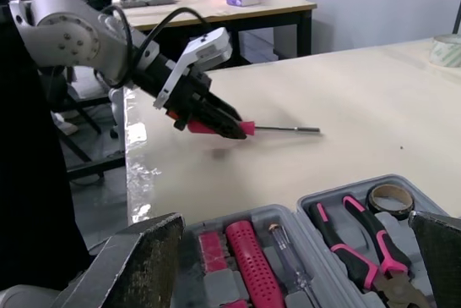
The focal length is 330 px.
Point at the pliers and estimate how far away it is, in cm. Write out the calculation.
Location: (387, 278)
Opposite edges: (362, 290), (406, 256)
Size in the image = √((406 - 362)² + (290 - 256)²) = 56 px
True size ≈ 4.3 cm
Depth = focal length × true size / size in the image = 330 × 4.3 / 56 = 25.3 cm
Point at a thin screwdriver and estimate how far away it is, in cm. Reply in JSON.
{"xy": [288, 255], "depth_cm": 26.3}
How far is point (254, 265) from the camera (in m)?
0.25
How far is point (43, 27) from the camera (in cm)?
31.2
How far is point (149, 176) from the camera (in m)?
0.39
